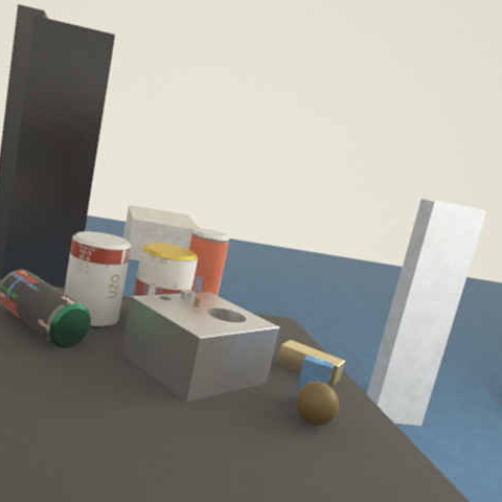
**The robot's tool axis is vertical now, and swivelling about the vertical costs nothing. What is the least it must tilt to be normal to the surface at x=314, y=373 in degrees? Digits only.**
90

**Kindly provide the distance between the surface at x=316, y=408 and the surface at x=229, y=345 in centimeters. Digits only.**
11

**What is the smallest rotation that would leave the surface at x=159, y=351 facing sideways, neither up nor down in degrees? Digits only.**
0

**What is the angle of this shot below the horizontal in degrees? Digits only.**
10

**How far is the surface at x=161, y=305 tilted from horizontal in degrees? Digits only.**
1

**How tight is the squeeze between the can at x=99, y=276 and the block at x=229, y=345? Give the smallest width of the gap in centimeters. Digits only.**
7

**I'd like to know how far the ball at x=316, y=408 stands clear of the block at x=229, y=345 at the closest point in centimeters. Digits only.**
6

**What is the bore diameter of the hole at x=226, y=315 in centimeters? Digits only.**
5

